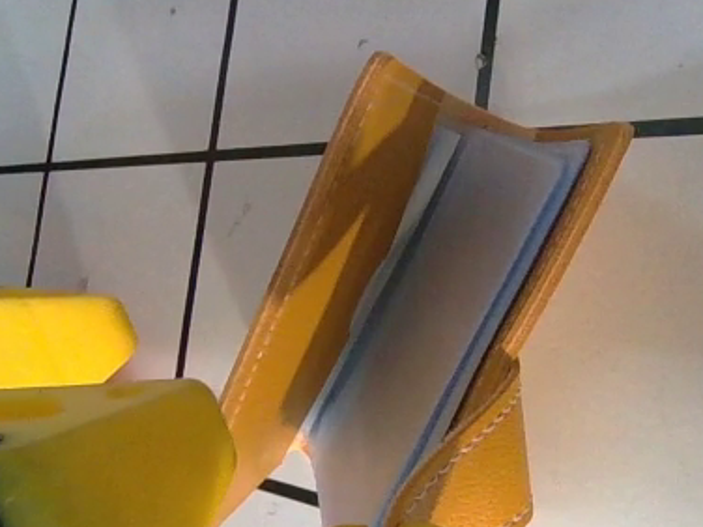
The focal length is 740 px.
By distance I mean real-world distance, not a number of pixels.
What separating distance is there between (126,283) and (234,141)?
6.8 centimetres

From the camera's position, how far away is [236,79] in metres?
0.248

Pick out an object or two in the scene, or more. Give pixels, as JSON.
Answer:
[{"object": "card holder", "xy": [427, 290]}]

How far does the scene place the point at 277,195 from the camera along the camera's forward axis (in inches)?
9.00

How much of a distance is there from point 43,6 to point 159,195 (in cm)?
13.2

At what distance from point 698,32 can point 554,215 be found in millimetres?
75

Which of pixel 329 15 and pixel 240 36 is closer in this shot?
pixel 329 15

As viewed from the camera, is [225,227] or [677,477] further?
[225,227]

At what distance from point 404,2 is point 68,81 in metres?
0.165

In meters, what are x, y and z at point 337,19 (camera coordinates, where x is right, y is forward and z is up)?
(-0.004, 0.226, 0.073)

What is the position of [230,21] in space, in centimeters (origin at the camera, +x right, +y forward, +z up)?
(-4.1, 25.5, 8.2)

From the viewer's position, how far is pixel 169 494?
0.090 metres

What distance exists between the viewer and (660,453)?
0.150 metres

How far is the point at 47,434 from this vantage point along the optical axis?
3.08 inches

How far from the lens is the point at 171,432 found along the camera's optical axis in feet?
0.306

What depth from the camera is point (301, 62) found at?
23.2 centimetres

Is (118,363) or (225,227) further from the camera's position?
(225,227)

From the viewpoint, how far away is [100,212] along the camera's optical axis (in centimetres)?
28.3
